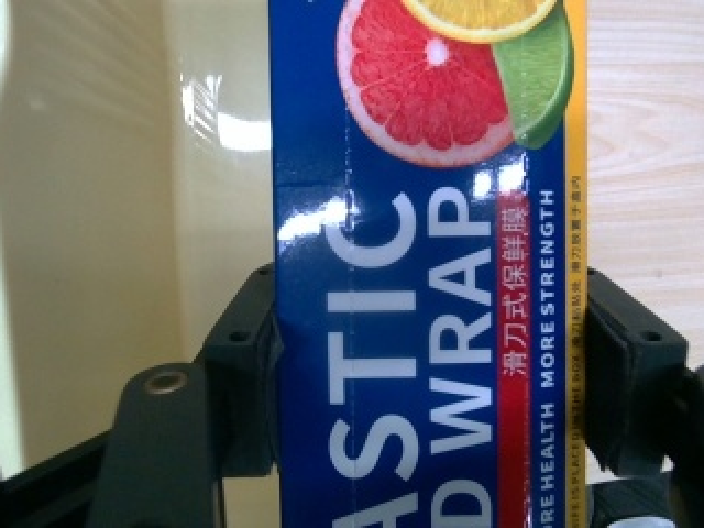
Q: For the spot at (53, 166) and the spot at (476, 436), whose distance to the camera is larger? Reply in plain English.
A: The spot at (53, 166) is the farther one.
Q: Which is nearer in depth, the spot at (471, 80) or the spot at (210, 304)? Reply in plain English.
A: That would be the spot at (471, 80).
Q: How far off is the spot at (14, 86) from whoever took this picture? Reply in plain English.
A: That's 132 millimetres.
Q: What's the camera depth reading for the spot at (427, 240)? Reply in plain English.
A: Maybe 81 millimetres.
